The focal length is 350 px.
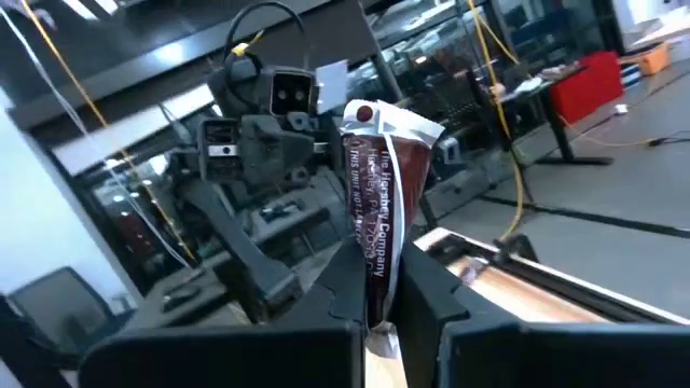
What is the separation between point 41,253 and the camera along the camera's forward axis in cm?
289.2

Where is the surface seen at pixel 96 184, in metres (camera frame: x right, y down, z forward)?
(-2.401, -0.082, 3.247)

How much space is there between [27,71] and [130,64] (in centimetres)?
82.1

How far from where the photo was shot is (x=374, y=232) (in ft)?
0.302

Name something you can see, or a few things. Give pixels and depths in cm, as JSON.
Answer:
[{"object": "upright maroon-brown wrapped candy bar", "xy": [376, 220], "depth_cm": 9.2}]

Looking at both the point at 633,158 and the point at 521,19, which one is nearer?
the point at 633,158

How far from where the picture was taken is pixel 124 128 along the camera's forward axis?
3.234 m

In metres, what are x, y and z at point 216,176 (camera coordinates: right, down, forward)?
(-0.119, -0.015, 0.305)

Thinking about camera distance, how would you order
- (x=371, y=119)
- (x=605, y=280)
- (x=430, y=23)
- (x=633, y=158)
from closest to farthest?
1. (x=371, y=119)
2. (x=605, y=280)
3. (x=633, y=158)
4. (x=430, y=23)

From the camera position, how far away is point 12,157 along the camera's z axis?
2942 mm

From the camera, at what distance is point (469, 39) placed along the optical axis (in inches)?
141.67

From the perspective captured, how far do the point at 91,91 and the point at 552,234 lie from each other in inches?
151.64

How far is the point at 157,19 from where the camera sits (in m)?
3.067

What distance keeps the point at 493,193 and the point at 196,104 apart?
2.912 m

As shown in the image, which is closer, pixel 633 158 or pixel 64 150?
pixel 633 158

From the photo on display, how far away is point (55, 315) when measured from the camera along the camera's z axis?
2.736 meters

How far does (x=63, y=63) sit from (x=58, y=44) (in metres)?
0.150

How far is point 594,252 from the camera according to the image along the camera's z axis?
1.819 meters
